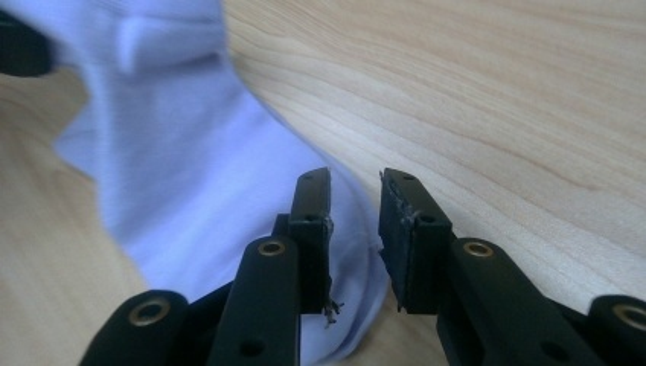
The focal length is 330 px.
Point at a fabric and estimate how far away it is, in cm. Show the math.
Location: (194, 159)
Endpoints: (107, 228), (265, 106)
Size in pixels = √((265 - 107)² + (228 - 106)²) = 200 px
Physical size ≈ 8.5 cm
Distance = focal length · physical size / size in pixels = 330 · 8.5 / 200 = 14.0 cm
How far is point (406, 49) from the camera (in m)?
0.162
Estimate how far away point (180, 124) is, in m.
0.141
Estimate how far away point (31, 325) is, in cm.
13.9
